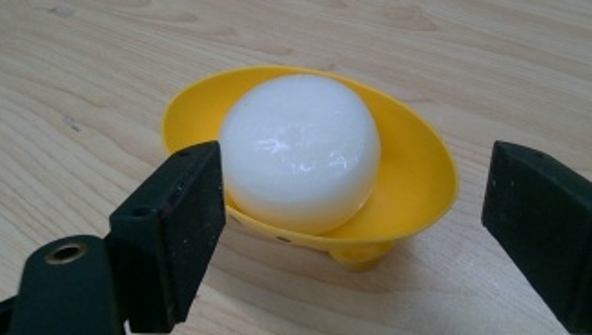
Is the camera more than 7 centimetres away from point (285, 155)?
Yep
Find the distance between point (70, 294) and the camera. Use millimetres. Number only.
58
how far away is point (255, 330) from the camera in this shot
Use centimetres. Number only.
18.0
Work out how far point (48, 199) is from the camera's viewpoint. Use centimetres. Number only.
23.2
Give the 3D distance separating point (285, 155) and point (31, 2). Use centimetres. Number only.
31.6
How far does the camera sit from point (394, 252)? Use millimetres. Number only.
188
